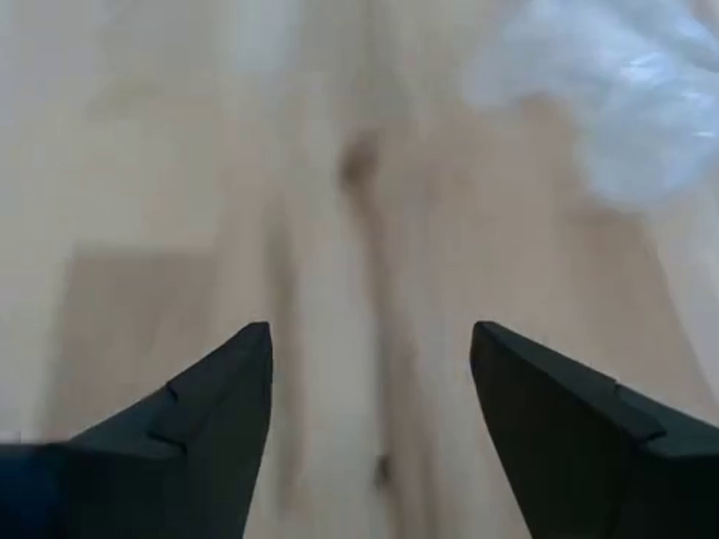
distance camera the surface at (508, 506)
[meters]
I'd estimate 0.151 meters.

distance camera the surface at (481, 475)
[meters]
I'd estimate 0.153 meters.

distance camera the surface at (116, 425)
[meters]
I'd estimate 0.060 meters.

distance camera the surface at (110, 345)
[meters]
I'd estimate 0.137 meters.

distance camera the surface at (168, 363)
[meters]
I'd estimate 0.140 meters.

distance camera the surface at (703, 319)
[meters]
I'd estimate 0.207 meters.

